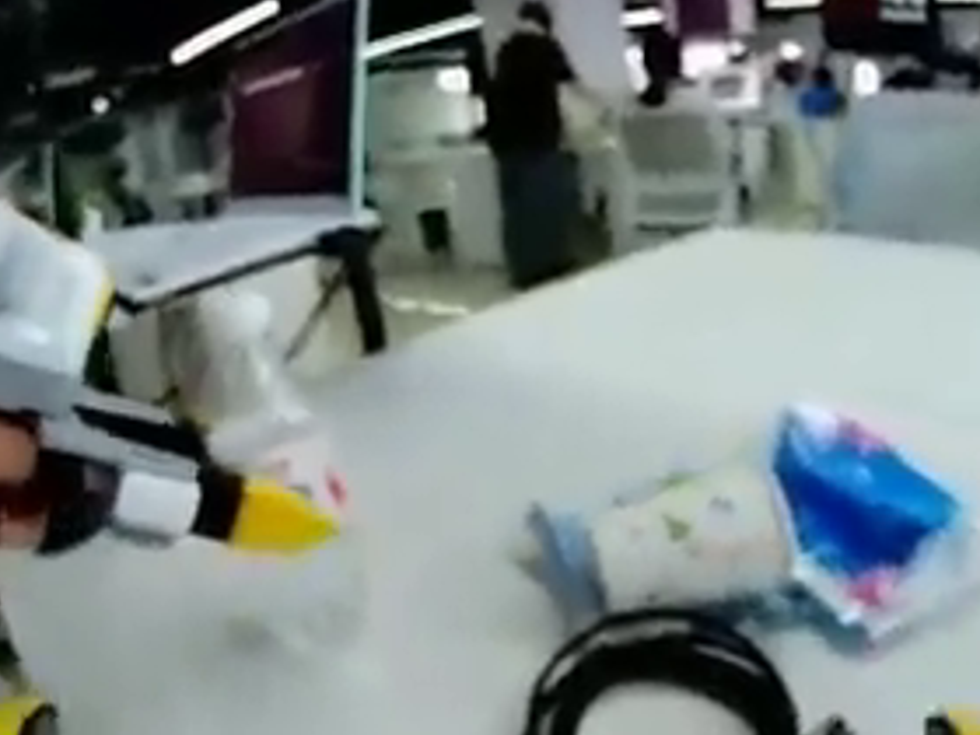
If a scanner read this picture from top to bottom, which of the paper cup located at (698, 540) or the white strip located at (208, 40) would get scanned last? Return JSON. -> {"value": "the paper cup"}
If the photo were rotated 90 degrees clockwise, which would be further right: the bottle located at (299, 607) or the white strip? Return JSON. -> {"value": "the white strip"}
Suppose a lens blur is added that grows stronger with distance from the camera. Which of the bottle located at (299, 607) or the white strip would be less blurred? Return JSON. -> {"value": "the bottle"}
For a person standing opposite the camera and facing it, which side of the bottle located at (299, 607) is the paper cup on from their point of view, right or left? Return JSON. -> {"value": "left"}
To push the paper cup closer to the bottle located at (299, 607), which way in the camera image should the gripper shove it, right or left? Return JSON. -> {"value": "left"}
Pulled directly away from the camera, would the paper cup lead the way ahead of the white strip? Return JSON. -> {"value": "no"}
